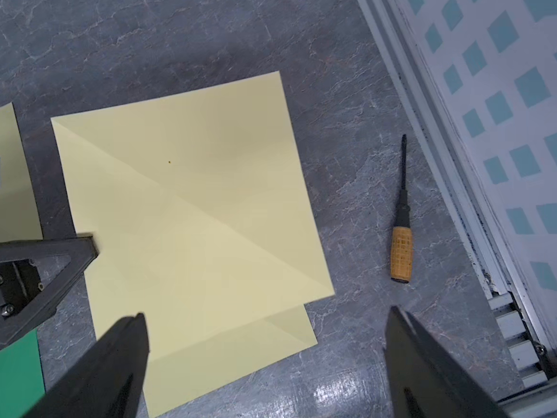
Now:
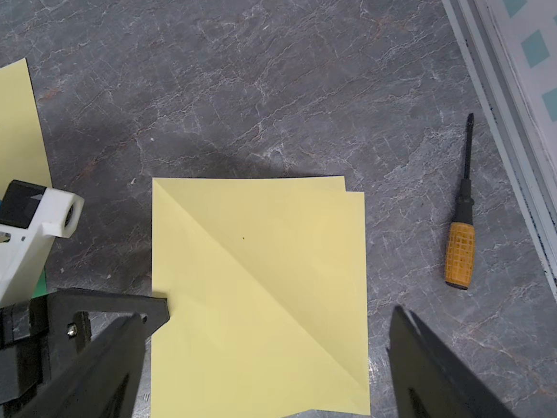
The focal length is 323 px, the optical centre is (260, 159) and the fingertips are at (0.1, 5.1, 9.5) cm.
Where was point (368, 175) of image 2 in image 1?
[322, 191]
